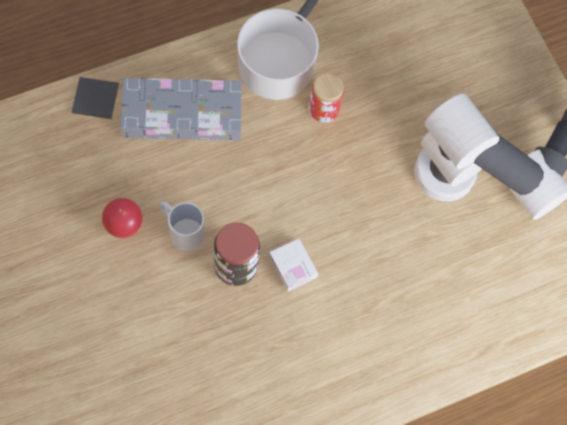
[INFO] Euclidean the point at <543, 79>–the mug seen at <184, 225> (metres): 0.86
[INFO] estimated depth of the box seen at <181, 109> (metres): 2.34
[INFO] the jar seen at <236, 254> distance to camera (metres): 2.13
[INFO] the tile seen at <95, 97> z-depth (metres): 2.39
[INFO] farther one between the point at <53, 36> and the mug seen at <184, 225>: point at <53, 36>
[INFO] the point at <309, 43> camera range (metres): 2.43
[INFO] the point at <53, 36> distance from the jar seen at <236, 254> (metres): 1.56
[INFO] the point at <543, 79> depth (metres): 2.47
